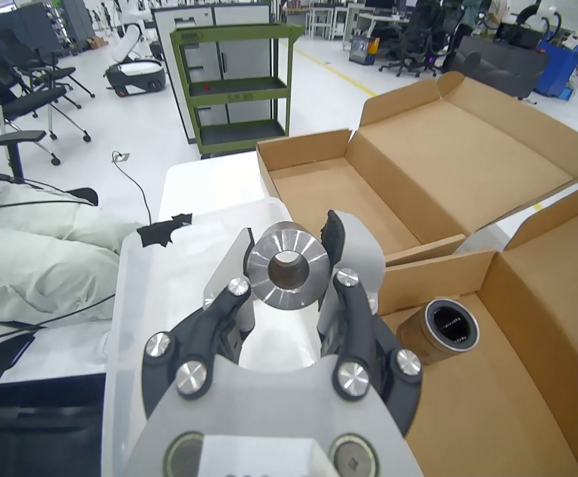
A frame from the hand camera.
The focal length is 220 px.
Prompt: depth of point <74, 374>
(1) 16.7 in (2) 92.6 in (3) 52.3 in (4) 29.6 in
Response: 1

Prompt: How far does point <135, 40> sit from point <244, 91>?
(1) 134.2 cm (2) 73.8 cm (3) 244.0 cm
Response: 3

